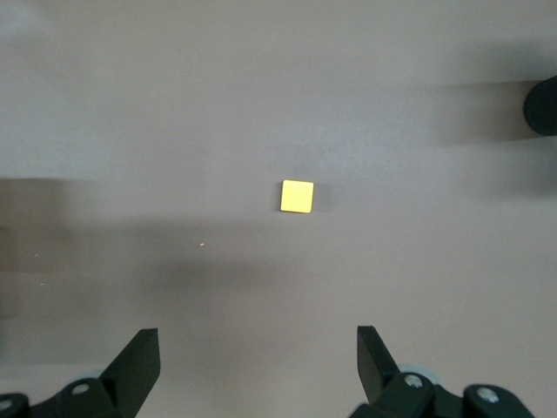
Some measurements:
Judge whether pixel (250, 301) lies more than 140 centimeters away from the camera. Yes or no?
No.
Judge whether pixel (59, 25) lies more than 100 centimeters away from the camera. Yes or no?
No.
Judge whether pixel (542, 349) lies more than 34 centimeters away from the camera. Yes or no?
Yes.
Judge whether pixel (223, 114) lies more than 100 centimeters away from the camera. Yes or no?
No.
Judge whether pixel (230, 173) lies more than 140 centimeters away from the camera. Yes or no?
No.
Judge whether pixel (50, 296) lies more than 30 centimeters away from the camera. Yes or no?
Yes.
